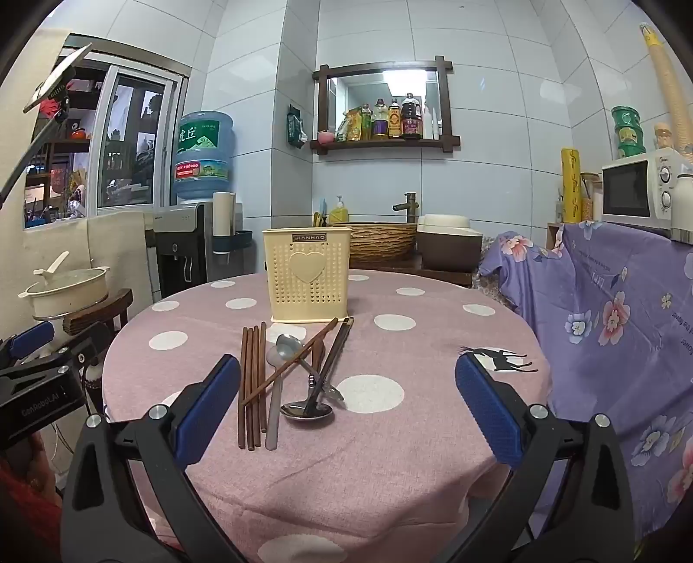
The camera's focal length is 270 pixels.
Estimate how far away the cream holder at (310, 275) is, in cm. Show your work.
Actual size ~ 13.0 cm
Edge pixels: (267, 276), (348, 274)
Size in the image = sqrt((348 - 267)**2 + (276 - 274)**2) = 81 px
Depth = focal length * actual size / size in the image = 270 * 13.0 / 81 = 43.3 cm
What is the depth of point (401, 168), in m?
1.241
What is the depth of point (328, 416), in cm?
22.1
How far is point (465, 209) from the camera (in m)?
1.196
